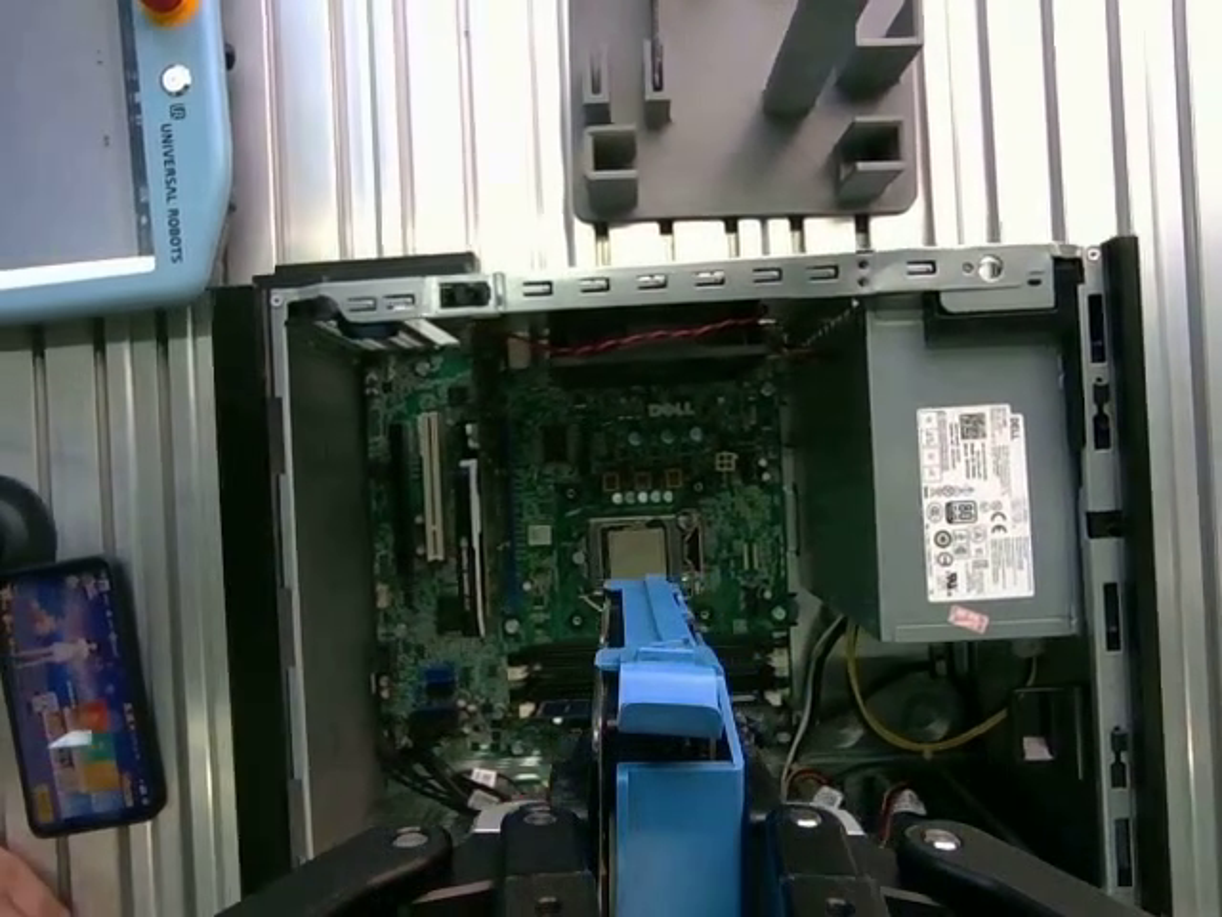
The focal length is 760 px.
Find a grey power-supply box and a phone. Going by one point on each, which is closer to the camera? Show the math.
Grey power-supply box: pixel (955, 480), depth ≈ 30.1 cm
Phone: pixel (75, 690), depth ≈ 45.7 cm
Compare the depths: 30.1 < 45.7
Closer to the camera: grey power-supply box
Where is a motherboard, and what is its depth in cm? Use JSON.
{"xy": [611, 497], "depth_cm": 44.2}
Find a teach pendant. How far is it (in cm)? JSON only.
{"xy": [96, 134], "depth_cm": 44.1}
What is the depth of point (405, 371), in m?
0.45
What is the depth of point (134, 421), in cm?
46.9
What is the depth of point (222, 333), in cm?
29.2
